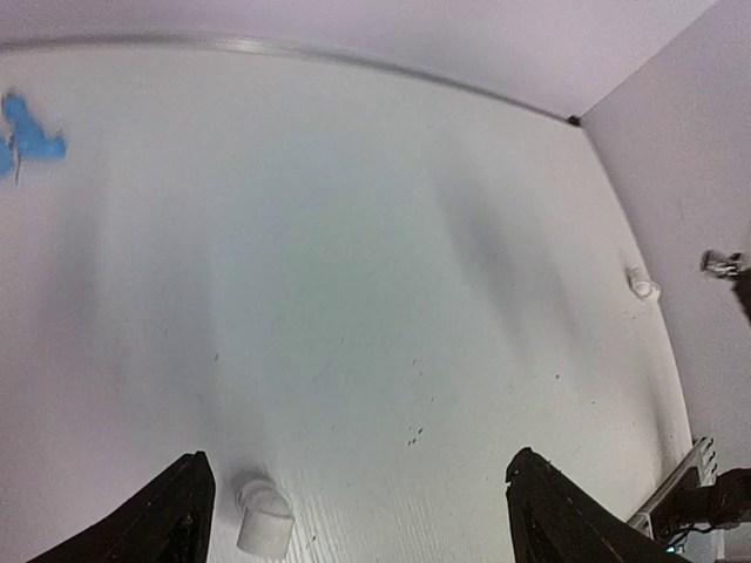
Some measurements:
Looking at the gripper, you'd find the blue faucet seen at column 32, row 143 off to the left in this shot.
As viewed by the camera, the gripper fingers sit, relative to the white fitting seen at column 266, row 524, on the right.
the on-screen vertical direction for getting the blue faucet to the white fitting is down
